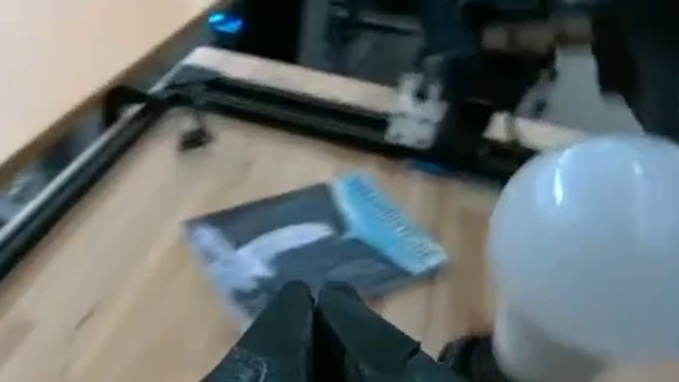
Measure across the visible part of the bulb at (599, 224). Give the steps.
Actual size ≈ 5.2 cm
Endpoints: (570, 147), (650, 358)
Size in the image = √((650 - 570)² + (358 - 147)²) = 226 px
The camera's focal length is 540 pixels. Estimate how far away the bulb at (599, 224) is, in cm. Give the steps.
Distance = focal length × actual size / size in the image = 540 × 5.2 / 226 = 12.4 cm
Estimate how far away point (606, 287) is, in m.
0.120
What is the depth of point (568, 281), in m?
0.122
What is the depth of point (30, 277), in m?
0.476
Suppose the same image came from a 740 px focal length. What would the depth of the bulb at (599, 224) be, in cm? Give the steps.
Distance = focal length × actual size / size in the image = 740 × 5.2 / 226 = 17.0 cm
